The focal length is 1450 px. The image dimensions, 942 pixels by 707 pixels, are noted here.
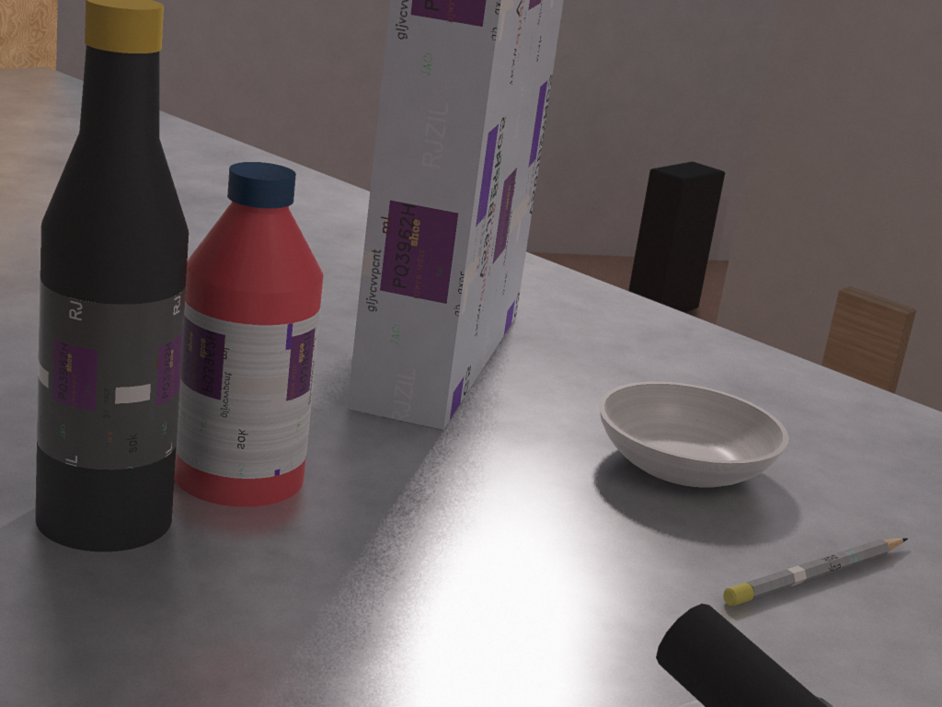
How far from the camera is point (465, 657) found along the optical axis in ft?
1.932

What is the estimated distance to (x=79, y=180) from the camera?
0.579 m

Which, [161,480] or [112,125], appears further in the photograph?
[161,480]

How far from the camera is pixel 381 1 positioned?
3.723 m

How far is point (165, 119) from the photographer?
53.33 inches

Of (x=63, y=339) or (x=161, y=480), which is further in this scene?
(x=161, y=480)

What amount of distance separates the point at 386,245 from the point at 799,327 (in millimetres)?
2255

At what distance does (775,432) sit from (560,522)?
5.83 inches

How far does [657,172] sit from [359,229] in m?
2.576

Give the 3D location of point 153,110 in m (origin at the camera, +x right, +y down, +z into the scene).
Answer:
(-0.128, -0.098, 0.581)

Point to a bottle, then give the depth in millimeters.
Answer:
(111, 302), 586 millimeters

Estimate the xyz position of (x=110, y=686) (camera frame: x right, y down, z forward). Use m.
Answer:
(-0.135, 0.124, 0.541)

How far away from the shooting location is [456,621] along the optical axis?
61.3 cm

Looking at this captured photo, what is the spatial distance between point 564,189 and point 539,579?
3455 mm

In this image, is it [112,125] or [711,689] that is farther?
[112,125]

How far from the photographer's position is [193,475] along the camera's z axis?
2.236ft

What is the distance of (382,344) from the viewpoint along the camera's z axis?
78.1cm

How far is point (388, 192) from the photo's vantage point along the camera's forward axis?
2.464 feet
